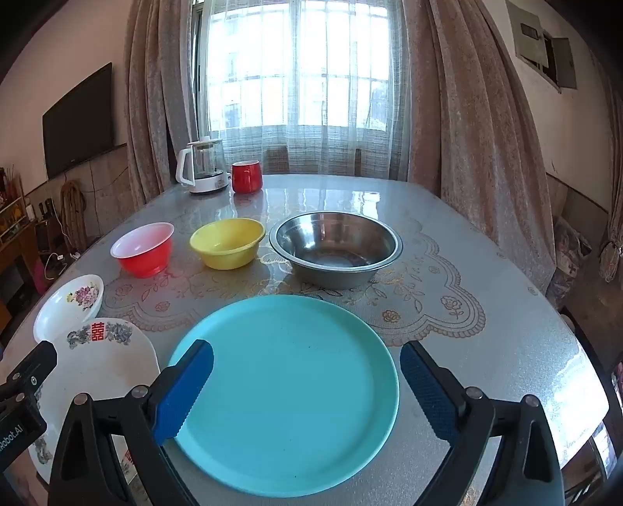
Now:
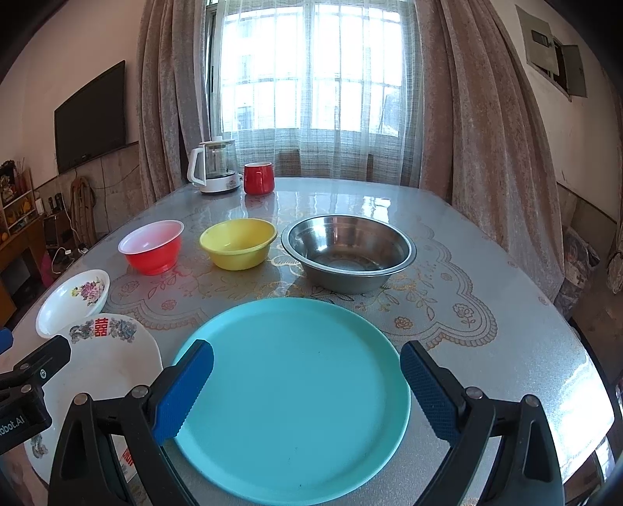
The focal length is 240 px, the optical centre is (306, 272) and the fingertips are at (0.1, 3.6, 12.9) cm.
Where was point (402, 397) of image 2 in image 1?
[390, 389]
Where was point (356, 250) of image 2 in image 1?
[343, 246]
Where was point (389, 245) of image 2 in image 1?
[376, 240]
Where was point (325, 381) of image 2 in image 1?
[316, 375]
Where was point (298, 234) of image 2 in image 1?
[286, 232]
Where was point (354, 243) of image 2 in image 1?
[342, 238]
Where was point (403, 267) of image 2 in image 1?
[390, 262]
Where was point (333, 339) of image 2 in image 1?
[322, 335]
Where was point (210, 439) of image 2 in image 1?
[208, 436]
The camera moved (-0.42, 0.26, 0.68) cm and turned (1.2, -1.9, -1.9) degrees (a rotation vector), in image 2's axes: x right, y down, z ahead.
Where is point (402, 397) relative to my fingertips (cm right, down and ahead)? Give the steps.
In image 1: (390, 389)
Lens distortion: too large to triangulate
Depth by eye: about 16.6 cm
Right of the camera: about 7.9 cm
Down from the camera: about 10.3 cm
From the fingertips = (right, down, depth) - fingertips = (7.9, 10.3, 16.6) - (0.1, 3.6, 12.9) = (7.8, 6.7, 3.7) cm
Between the fingers? no
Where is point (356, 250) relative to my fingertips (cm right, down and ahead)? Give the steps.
In image 1: (343, 246)
Lens distortion: small
Corrected for the turn = (343, 246) rotated by (-1.2, 1.9, 1.9) degrees = (352, 252)
Disparity in x = 352 - 356 = -4 px, too small to triangulate
Depth by eye: about 35.5 cm
Right of the camera = (x - centre x) * depth / focal length = (356 - 306) * 35.5 / 240 = 7.4 cm
Down from the camera = (y - centre y) * depth / focal length = (250 - 272) * 35.5 / 240 = -3.3 cm
From the fingertips = (right, down, depth) - fingertips = (7.4, -3.3, 35.5) - (0.1, 3.6, 12.9) = (7.3, -6.9, 22.6) cm
Between the fingers? no
